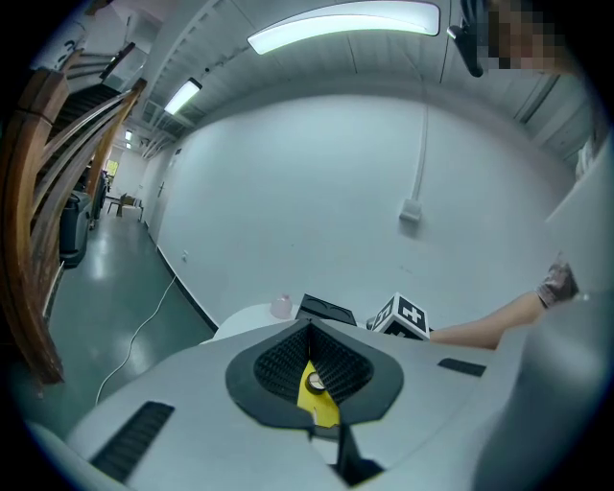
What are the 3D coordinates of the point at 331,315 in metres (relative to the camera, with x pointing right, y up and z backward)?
(0.083, -0.229, -0.448)

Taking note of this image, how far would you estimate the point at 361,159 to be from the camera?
0.700 metres

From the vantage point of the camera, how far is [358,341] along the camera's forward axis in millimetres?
73

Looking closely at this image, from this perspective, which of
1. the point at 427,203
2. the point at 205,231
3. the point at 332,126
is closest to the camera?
the point at 427,203

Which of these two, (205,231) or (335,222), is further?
(205,231)

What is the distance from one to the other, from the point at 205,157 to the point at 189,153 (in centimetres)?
71.9

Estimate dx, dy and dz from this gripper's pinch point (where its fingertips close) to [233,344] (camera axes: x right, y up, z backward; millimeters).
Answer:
(-50, -4, 40)

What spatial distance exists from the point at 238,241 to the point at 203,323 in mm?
842

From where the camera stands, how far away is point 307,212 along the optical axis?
793 mm

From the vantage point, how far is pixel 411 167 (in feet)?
1.965

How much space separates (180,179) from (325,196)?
216.2cm

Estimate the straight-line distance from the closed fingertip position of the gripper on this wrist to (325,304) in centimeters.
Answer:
44.5

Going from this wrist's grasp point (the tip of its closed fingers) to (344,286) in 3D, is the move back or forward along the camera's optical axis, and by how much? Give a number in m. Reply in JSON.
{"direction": "forward", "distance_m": 0.577}

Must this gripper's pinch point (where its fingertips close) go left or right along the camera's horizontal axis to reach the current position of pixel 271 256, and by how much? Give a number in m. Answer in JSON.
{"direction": "left", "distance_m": 0.222}

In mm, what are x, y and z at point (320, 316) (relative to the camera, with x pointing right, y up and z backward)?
(48, -230, -444)

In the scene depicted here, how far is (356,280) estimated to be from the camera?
0.669 metres

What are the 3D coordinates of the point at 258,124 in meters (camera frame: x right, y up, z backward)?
(-0.435, 1.122, -1.047)

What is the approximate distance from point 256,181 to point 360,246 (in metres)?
0.830

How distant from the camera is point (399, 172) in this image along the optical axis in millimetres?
622

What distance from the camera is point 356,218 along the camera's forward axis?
693 mm

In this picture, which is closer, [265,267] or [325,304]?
[325,304]

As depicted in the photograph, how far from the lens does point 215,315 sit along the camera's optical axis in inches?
40.56

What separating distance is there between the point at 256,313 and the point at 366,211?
0.657 metres

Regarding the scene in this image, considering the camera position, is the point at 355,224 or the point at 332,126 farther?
the point at 332,126

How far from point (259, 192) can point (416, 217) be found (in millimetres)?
943

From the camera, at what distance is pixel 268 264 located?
86.2 centimetres

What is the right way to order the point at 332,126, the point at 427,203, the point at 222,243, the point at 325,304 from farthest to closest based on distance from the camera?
the point at 222,243
the point at 332,126
the point at 427,203
the point at 325,304
